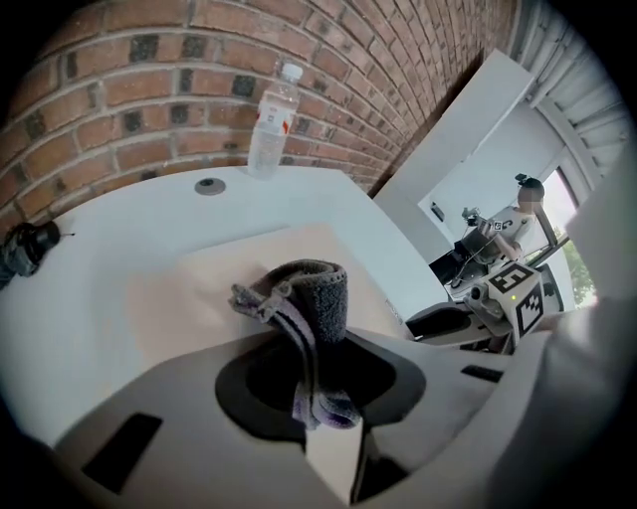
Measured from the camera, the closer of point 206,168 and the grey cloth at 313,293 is the grey cloth at 313,293.
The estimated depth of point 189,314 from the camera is 0.090 m.
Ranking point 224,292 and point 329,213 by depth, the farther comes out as point 329,213.
